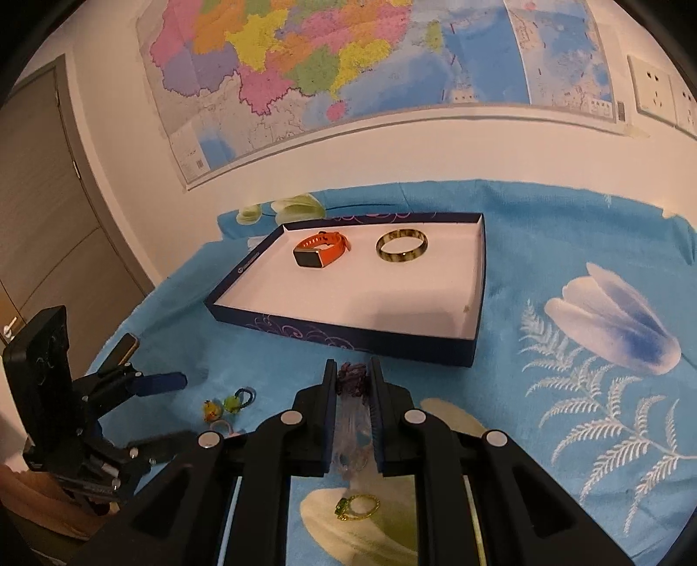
**Can you tell how far the spot at pixel <297, 345> is from the camera (centimetres)? Tell me briefly.**
That's 23.9 cm.

**As seen in the photo, which lies farther from the camera: the spot at pixel <204, 318> or the spot at pixel <253, 208>? Tell me briefly.**
The spot at pixel <253, 208> lies farther out.

**How much farther into the scene does the spot at pixel <246, 111> lie than the spot at pixel <367, 291> (centimetres)? Tell me briefly.**
That's about 10.7 cm.

**Tell me how far into the scene the spot at pixel <468, 143> sits, measured from the camera. In centimetres, please. Tell me briefly.**
The spot at pixel <468, 143> sits about 28.7 cm away.

**Checking: how far is the spot at pixel <446, 451> from my camera right now (centimetres)? Tell me briefly.**
Looks like 6.2 cm.

